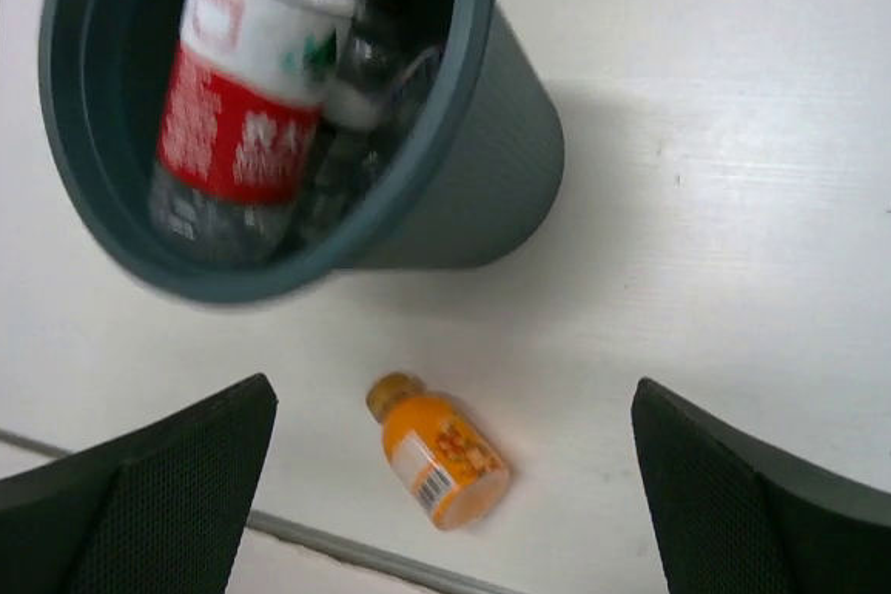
The separation between the fingertips and the red-white label @ (245, 96) measures 0.162 m.
The separation between the fingertips and the squat orange bottle @ (447, 465) measures 0.263 m.
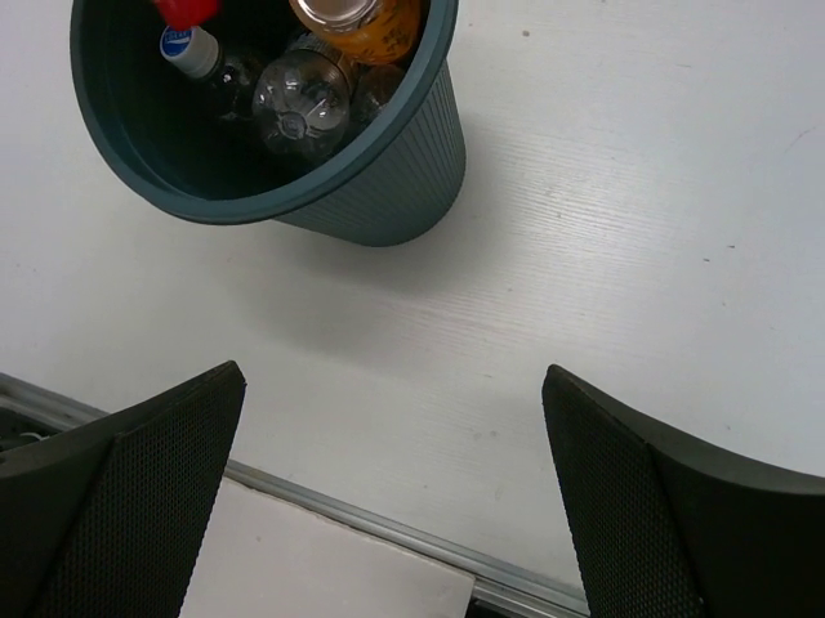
The separation between the fingertips and the squat orange bottle @ (374, 31) measures 0.228 m.
